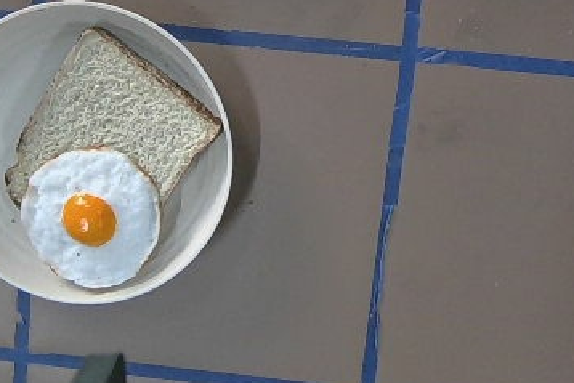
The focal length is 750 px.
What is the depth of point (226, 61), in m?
0.491
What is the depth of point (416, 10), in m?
0.479
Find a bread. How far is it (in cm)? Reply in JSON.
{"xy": [106, 96], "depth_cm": 47.9}
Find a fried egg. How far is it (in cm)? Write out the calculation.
Position in the image: (88, 209)
Edges: (42, 165), (142, 265)
Span in the image = sqrt((142 - 42)^2 + (265 - 165)^2) = 141 px
Actual span: about 9.2 cm
Depth = focal length * actual span / span in the image = 750 * 9.2 / 141 = 48.9 cm
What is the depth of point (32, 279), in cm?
49.7
